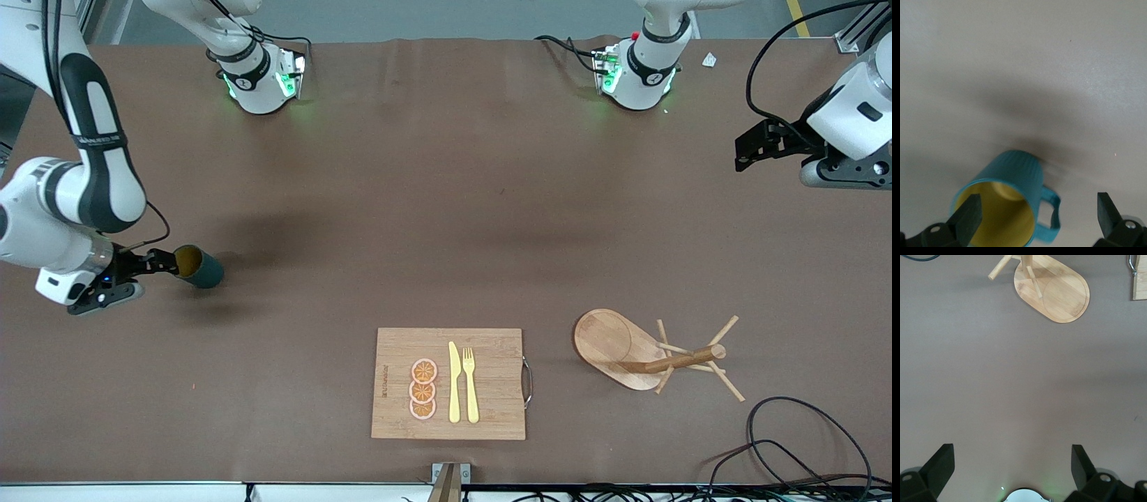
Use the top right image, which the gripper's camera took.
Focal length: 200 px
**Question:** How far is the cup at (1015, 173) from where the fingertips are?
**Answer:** From the end effector fingertips to the cup at (1015, 173) it is 5.5 cm.

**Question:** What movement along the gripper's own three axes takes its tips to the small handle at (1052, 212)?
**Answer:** Relative to the gripper's fingertips, the small handle at (1052, 212) is positioned 1.2 cm right, 7.9 cm down and 11.0 cm forward.

